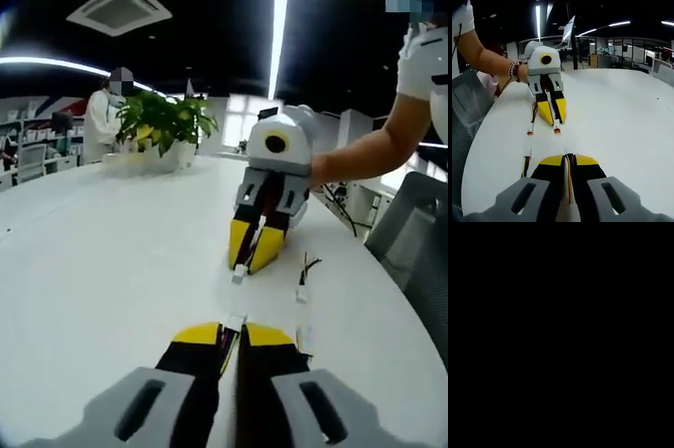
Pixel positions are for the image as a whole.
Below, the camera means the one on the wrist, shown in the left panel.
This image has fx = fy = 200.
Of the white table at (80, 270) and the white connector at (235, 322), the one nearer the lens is the white connector.
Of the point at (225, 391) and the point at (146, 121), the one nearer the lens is the point at (225, 391).
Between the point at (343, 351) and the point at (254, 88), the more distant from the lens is the point at (254, 88).
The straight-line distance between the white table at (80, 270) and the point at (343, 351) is 9.4 inches.
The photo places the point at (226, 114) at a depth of 184.9 inches.
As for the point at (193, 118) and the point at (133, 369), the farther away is the point at (193, 118).
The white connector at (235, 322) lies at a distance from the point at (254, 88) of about 213.8 inches.
